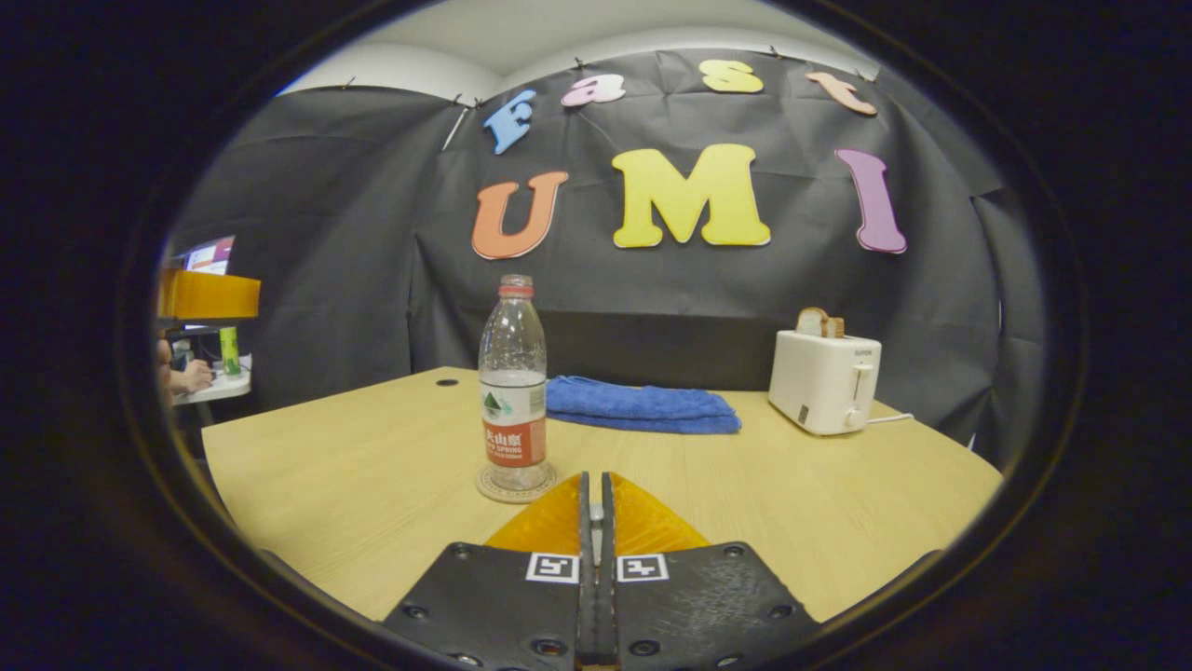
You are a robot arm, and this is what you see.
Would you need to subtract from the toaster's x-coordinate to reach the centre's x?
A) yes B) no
A
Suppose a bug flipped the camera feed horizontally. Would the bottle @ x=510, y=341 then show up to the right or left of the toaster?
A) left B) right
B
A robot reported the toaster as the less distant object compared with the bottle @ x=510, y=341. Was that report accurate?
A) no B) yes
A
